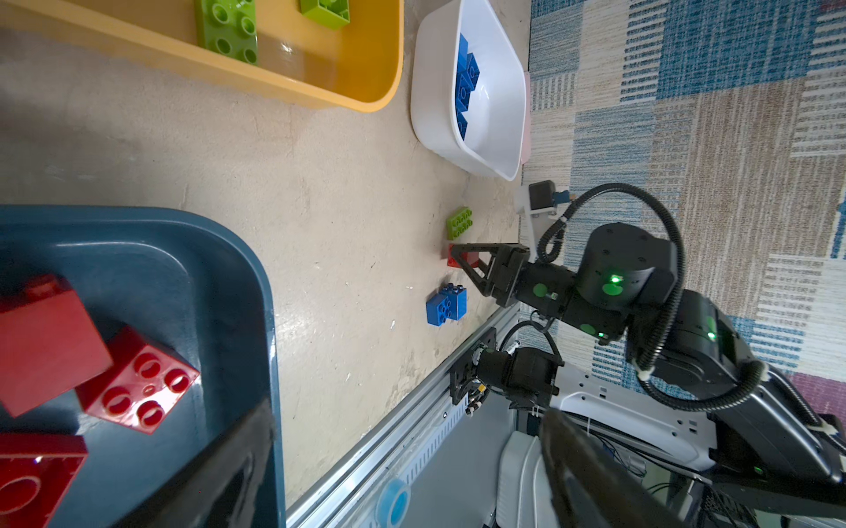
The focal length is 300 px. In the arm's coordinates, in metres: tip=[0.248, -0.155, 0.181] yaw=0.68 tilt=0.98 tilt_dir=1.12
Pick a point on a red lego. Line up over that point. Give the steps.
Red lego: at (454, 259)
Going straight down, the gripper lands at: (229, 333)
Error right in the picture ≈ 0.324 m
Error up in the picture ≈ 0.009 m
Picture right, in the arm's axes = (cos(yaw), sin(yaw)) = (cos(0.68), sin(0.68)) = (0.778, 0.629)
Picture up, in the arm's axes = (-sin(yaw), cos(yaw)) = (-0.629, 0.778)
Move = error right × picture right + error up × picture up = 0.324 × (0.778, 0.629) + 0.009 × (-0.629, 0.778) = (0.246, 0.211) m
New position = tip + move = (0.248, -0.155) + (0.246, 0.211) = (0.494, 0.056) m
Distance to move = √(0.246² + 0.211²) = 0.324 m
Lined up before moving (within 0.02 m)? 0.324 ≥ 0.02, so no
